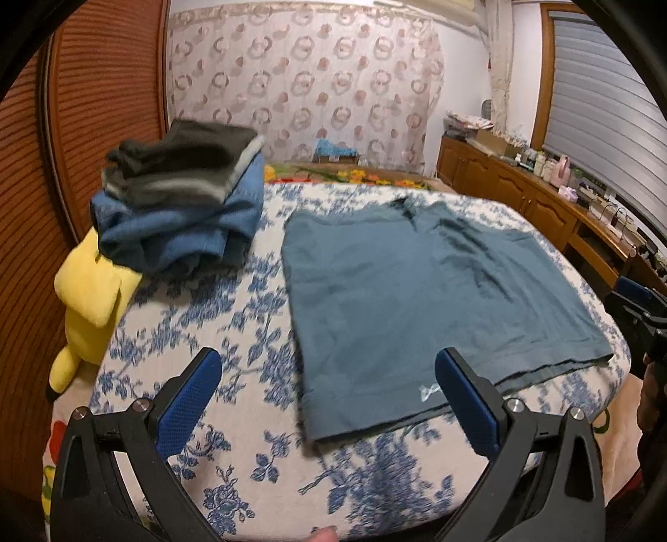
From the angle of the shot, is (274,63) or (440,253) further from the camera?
(274,63)

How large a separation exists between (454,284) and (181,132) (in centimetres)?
39.1

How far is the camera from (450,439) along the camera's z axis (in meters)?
0.138

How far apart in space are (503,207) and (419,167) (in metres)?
1.900

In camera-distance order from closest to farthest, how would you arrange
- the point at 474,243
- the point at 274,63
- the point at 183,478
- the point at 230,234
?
1. the point at 183,478
2. the point at 230,234
3. the point at 474,243
4. the point at 274,63

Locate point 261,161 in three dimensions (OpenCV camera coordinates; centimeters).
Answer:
(-8.7, -16.1, 31.1)

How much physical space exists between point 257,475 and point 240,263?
0.633ft

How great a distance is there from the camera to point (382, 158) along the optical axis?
2.041m

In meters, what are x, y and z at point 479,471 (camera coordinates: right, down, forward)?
(0.103, 0.128, 0.116)

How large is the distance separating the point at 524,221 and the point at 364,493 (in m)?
0.594

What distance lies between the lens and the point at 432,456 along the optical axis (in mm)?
130

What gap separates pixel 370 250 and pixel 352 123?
1.996 metres

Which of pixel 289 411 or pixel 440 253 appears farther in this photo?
pixel 440 253

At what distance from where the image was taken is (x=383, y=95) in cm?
167.6

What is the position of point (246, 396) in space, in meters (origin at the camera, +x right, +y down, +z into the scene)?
(-0.054, 0.077, 0.157)

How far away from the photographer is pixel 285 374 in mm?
173

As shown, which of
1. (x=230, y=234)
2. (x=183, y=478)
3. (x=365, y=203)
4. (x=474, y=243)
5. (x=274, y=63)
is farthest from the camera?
(x=274, y=63)

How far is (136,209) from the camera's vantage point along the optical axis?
0.189 metres

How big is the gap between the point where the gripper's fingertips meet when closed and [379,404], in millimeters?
58

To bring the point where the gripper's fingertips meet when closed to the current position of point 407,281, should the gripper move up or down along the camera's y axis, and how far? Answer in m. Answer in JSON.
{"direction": "up", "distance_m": 0.035}

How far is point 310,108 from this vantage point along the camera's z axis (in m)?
1.713

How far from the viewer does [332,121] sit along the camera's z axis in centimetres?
180.9

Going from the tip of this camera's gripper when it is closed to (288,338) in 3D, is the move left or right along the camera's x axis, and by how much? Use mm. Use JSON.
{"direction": "left", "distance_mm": 29}

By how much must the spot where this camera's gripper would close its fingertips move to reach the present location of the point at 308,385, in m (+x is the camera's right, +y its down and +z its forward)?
(-0.011, 0.031, 0.023)

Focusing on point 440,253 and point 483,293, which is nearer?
point 483,293

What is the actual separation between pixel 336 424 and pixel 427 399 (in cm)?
6.7

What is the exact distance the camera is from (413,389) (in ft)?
0.529
